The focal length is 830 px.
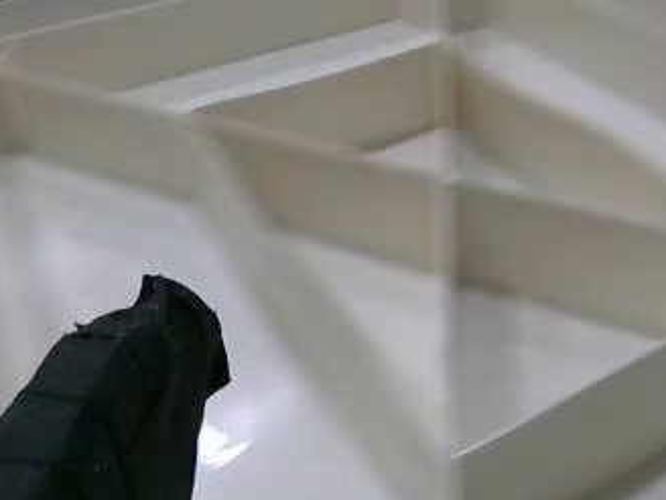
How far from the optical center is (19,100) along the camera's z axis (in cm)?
32.5

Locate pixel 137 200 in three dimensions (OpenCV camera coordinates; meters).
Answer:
(-0.066, -0.017, 0.295)

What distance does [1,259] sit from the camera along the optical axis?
27.1 cm

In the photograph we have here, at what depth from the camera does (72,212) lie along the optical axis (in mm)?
292

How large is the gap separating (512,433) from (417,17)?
30.5cm

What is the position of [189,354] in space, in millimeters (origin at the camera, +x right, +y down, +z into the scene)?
(-16, 12, 96)

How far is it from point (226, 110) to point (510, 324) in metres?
0.12

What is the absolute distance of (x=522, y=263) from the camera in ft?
0.73

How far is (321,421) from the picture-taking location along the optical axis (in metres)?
0.20

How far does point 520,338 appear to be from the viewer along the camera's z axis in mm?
216

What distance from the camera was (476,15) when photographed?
40.8 cm

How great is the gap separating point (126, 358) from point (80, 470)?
0.044 feet

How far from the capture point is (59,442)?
2.70 inches

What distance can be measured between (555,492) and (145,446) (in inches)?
4.26

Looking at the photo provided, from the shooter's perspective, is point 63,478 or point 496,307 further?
point 496,307

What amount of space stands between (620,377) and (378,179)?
102mm

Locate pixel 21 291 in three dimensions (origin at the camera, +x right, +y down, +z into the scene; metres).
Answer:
(-0.089, 0.012, 0.254)

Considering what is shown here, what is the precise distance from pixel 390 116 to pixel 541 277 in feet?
0.34

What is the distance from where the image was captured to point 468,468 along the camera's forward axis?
151mm
